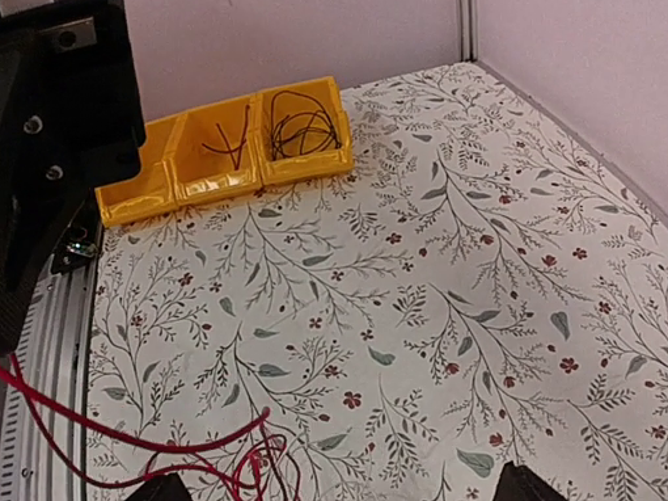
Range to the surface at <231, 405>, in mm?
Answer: 391 mm.
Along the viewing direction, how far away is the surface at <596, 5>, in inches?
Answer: 18.2 in.
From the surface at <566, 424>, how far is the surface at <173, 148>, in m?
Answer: 0.568 m.
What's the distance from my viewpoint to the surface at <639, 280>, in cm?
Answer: 40.2 cm.
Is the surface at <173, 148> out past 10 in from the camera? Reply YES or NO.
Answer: YES.
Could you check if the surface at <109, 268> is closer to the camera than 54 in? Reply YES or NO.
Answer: YES.
